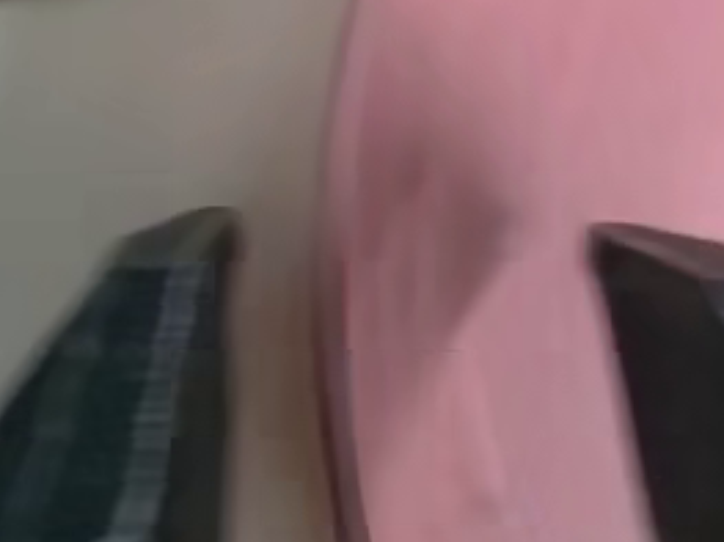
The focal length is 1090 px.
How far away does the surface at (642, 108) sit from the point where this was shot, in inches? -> 5.1 in, roughly.
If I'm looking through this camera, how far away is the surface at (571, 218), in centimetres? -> Roughly 12.1 cm.
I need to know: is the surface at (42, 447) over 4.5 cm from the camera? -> Yes.
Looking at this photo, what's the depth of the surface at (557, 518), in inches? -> I'd estimate 4.6 in.
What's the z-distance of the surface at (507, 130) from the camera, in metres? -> The camera is 0.125 m from the surface at (507, 130).
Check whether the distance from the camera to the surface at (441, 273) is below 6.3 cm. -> No.
